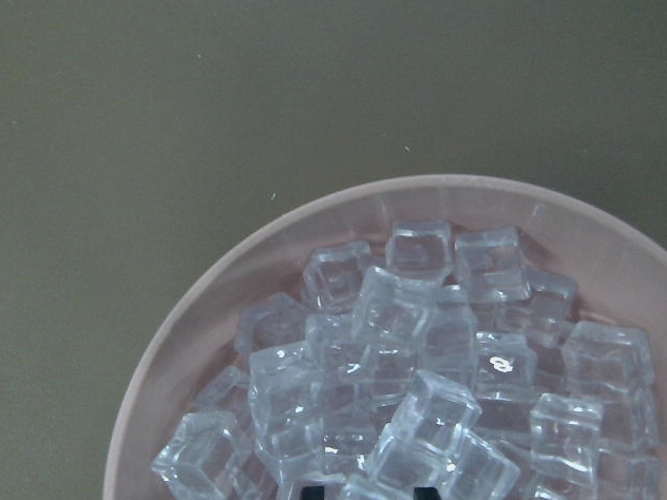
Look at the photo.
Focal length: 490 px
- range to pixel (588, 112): 23.7 centimeters
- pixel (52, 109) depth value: 24.6 centimeters
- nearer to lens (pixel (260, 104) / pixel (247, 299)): Pixel (247, 299)
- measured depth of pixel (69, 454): 24.0 centimeters
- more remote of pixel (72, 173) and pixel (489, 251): Pixel (72, 173)
